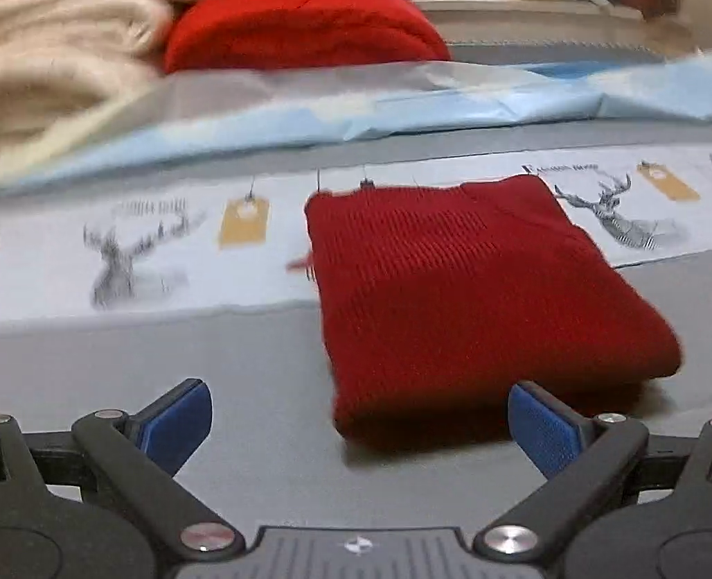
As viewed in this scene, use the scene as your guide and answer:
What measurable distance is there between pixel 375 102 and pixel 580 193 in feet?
1.492

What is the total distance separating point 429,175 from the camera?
729mm

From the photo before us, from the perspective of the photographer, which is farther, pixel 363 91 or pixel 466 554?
pixel 363 91

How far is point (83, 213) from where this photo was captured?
2.368 feet

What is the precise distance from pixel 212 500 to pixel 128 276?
333mm

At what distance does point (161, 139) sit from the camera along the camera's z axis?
0.877 m

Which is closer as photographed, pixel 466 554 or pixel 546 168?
pixel 466 554

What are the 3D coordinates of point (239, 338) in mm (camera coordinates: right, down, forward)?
(-110, 46, 482)

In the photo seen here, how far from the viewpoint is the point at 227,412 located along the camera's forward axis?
16.08 inches

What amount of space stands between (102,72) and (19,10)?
0.297 metres

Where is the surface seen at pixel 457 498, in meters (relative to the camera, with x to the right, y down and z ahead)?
(0.069, 0.143, 0.330)

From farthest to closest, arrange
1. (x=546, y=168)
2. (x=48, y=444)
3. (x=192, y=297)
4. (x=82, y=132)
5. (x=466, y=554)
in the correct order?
(x=82, y=132)
(x=546, y=168)
(x=192, y=297)
(x=48, y=444)
(x=466, y=554)

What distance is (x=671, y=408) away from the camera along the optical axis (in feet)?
1.182

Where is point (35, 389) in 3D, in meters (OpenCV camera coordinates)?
(-0.315, 0.102, 0.434)

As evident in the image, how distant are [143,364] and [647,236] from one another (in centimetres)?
58.0

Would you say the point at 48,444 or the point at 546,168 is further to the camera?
the point at 546,168

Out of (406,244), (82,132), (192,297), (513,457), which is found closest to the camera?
(513,457)

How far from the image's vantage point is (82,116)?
883 mm

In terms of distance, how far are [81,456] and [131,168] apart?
2.852ft

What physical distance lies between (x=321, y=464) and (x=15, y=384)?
330mm

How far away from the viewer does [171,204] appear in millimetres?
721

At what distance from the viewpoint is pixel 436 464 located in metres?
0.354

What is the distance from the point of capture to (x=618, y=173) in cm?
69.8
